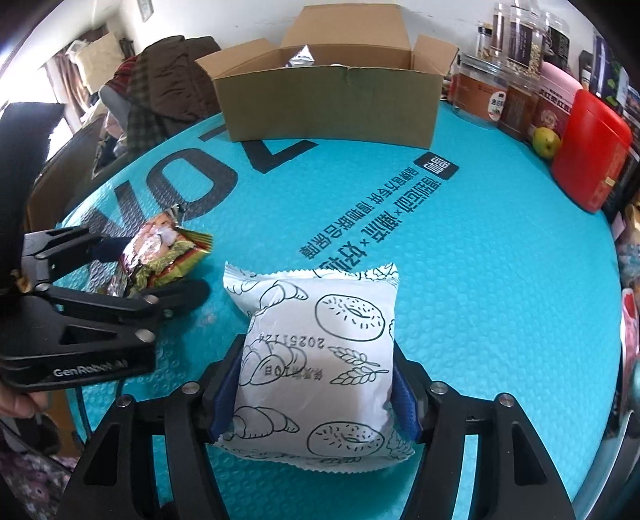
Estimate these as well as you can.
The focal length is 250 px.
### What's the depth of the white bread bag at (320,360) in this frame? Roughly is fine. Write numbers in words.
eighty-one millimetres

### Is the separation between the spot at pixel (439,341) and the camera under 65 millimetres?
no

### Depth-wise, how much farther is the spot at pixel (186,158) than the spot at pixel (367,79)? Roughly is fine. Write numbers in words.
eighty-eight millimetres

